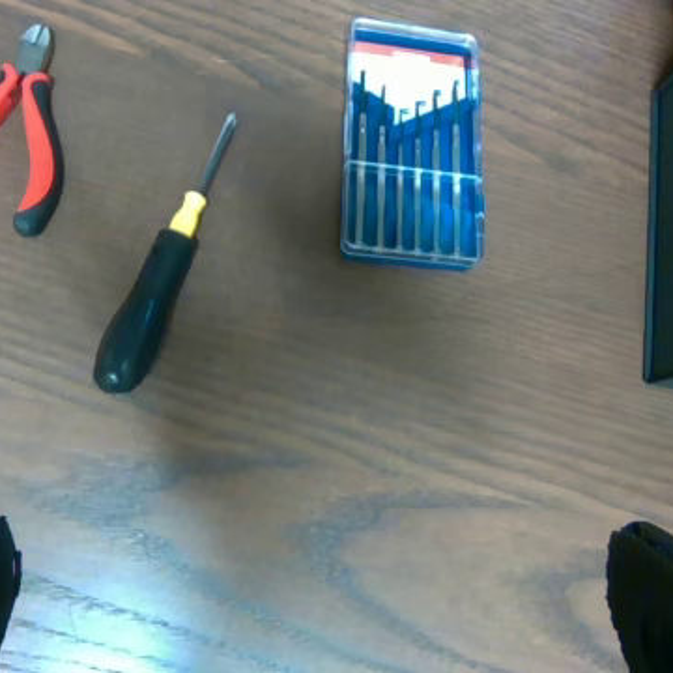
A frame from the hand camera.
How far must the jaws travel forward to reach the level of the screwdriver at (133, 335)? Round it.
about 6 in
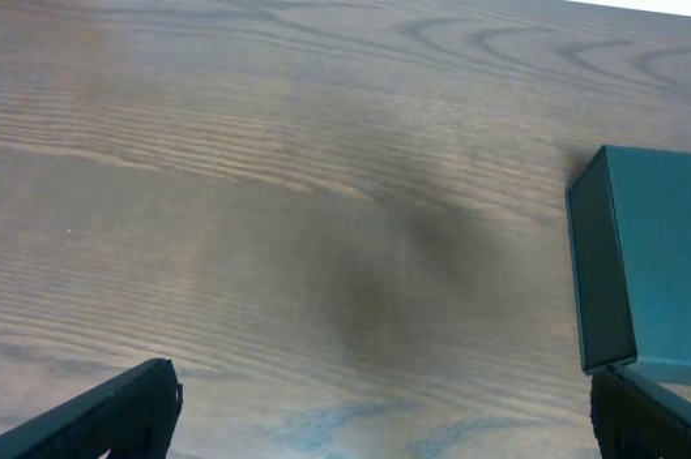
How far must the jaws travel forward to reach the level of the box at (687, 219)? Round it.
about 9 in
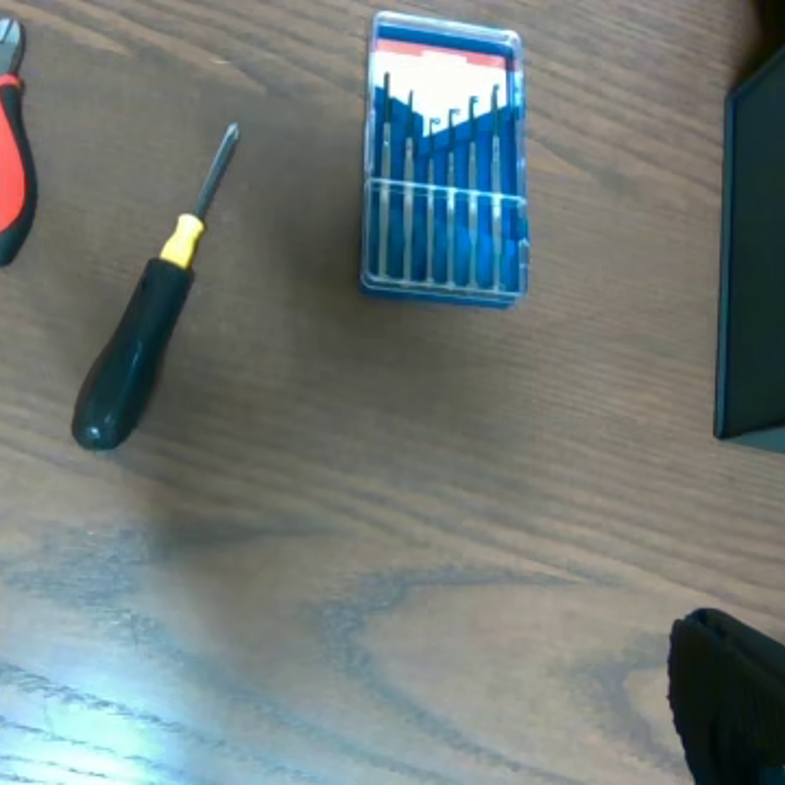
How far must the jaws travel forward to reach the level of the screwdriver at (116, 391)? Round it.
about 6 in
